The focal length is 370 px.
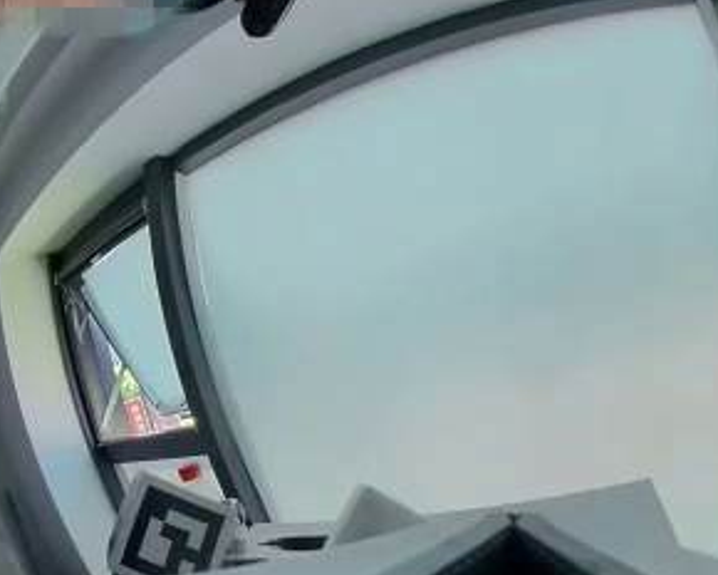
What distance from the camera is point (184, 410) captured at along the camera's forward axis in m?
1.586

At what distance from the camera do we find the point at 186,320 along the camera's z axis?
123.0 cm

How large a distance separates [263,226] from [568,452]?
1.051 metres

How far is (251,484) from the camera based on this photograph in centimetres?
120.6

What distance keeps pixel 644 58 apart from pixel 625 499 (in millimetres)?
991

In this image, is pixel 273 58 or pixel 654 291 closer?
pixel 654 291

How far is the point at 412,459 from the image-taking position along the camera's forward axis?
3.189ft

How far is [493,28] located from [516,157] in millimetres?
335

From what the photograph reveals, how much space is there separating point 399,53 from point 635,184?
66.2 cm

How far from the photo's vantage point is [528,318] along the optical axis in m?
0.810

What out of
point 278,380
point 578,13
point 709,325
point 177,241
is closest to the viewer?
point 709,325

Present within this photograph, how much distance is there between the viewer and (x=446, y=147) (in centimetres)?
89.9

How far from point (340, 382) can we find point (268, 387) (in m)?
0.260

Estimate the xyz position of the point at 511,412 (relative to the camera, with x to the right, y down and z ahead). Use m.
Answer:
(0.359, 0.312, 0.836)

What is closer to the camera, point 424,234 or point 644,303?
point 644,303

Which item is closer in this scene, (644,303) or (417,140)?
(644,303)

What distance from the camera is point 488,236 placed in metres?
0.852

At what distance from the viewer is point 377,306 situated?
3.264 feet

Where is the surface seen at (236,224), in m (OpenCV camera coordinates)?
(-0.377, -0.191, 1.217)

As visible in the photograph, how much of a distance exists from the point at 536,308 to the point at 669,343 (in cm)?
34.1

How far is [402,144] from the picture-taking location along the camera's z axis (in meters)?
0.955

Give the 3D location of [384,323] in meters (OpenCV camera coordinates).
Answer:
(0.064, 0.092, 0.987)

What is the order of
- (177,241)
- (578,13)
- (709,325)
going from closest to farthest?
(709,325) < (578,13) < (177,241)
